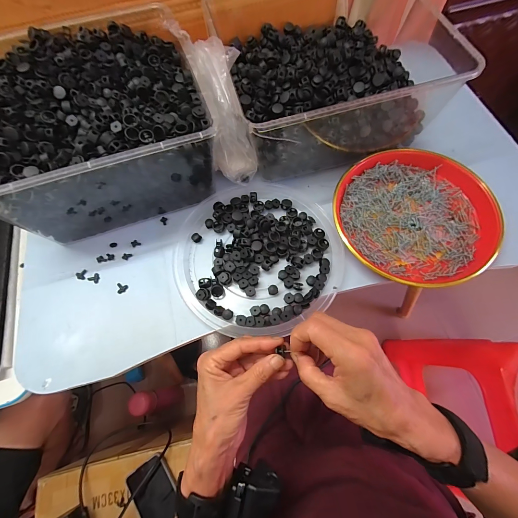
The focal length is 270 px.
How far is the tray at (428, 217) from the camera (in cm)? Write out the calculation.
Edge pixels: (333, 217), (503, 217)
Real size ~ 24.5 cm
Size in the image = 503 - 333 = 170 px
Depth = focal length * real size / size in the image = 270 * 24.5 / 170 = 38.9 cm
